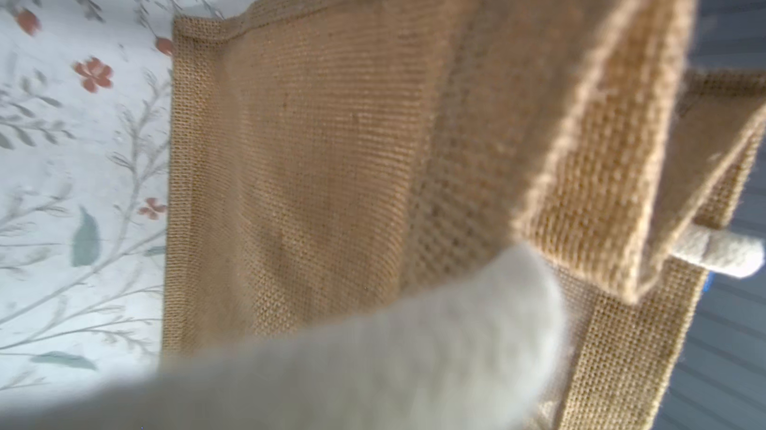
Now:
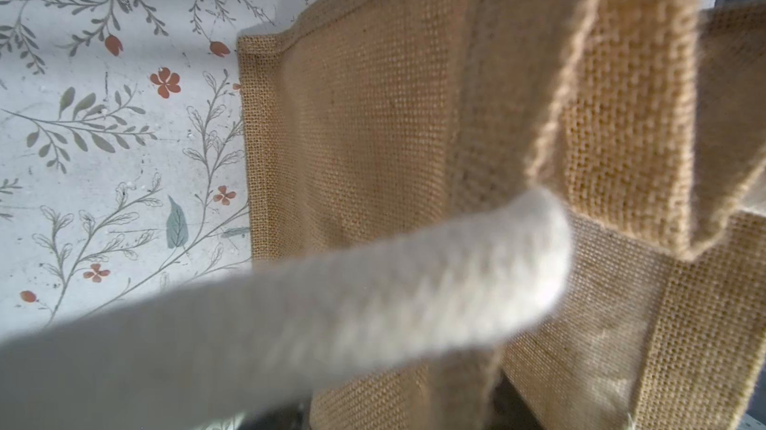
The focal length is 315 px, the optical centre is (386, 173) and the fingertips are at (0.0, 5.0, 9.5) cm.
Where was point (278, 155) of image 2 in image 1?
[210, 154]
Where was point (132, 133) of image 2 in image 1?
[41, 128]
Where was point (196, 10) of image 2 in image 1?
out of view
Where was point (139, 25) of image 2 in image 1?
[66, 4]
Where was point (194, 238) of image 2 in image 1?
[108, 256]
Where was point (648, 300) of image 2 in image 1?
[576, 327]
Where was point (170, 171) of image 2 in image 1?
[86, 177]
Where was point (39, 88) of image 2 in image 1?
out of view
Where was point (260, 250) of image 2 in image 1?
[177, 260]
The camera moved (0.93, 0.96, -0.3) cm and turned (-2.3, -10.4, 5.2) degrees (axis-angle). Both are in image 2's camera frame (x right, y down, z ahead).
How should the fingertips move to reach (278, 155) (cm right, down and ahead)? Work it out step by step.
Same point in image 1: (210, 154)
Lens distortion: small
Corrected for the turn = (210, 154) rotated by (2.3, 10.4, -5.2) degrees = (277, 156)
Parallax in x = 277 - 278 = -1 px, too small to triangulate
Estimated depth ≈ 22.0 cm
Right of the camera = (x - centre x) * depth / focal length = (278 - 386) * 22.0 / 315 = -7.5 cm
Down from the camera = (y - centre y) * depth / focal length = (155 - 173) * 22.0 / 315 = -1.3 cm
Offset = (right, down, depth) - fingertips = (-7.5, -1.3, 22.0) - (0.0, 5.0, 9.5) = (-7.5, -6.3, 12.5) cm
Between the fingers? no
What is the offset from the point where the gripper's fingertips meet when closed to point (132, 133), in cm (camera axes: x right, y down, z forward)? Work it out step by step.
Same point in image 1: (41, 128)
Lens distortion: small
Corrected for the turn = (41, 128) rotated by (2.3, 10.4, -5.2) degrees = (143, 147)
Parallax in y = 147 - 133 = 14 px
Pixels from centre = 147 - 173 = -26 px
Depth = (focal length * move down - pixels from centre * move ahead) / parallax = (315 * 0.96 - (-26) * (-0.3)) / 14 = (302.4 - 7.8) / 14 = 294.6 / 14 = 21.0 cm
Right of the camera ≈ -17.0 cm
Down from the camera ≈ -2.5 cm
Offset = (right, down, depth) - fingertips = (-17.0, -2.5, 21.0) - (0.0, 5.0, 9.5) = (-17.0, -7.5, 11.5) cm
Between the fingers? no
